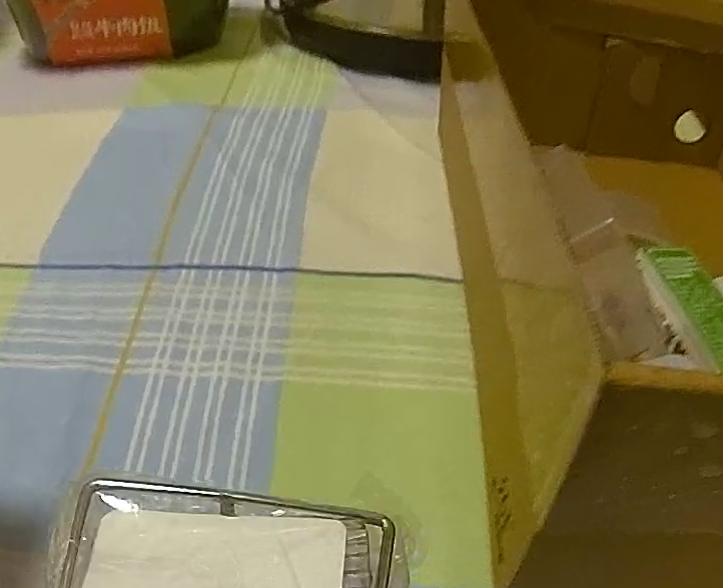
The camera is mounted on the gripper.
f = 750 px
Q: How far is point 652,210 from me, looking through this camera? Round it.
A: 46 cm
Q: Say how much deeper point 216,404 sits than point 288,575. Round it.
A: 20 cm
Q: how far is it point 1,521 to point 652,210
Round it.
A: 41 cm
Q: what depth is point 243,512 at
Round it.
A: 13 cm
